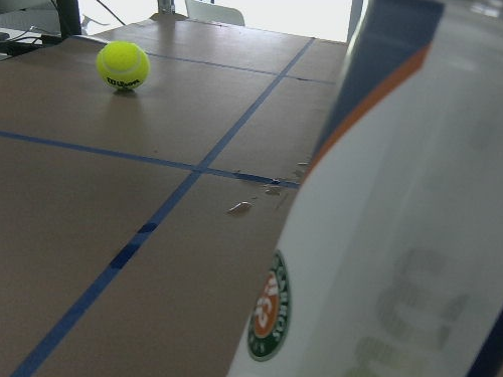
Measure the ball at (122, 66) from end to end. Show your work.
True span ≈ 6.5 cm
Edge pixels: (122, 41), (122, 89)
Span in the image = 89 - 41 = 48 px
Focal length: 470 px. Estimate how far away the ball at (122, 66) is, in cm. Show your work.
Distance = focal length × true span / span in the image = 470 × 6.5 / 48 = 63.6 cm
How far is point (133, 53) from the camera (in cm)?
63.5
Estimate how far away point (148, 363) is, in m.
0.266
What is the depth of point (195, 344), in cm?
28.3
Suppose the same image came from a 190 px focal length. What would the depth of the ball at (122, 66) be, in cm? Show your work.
Distance = focal length × true span / span in the image = 190 × 6.5 / 48 = 25.7 cm
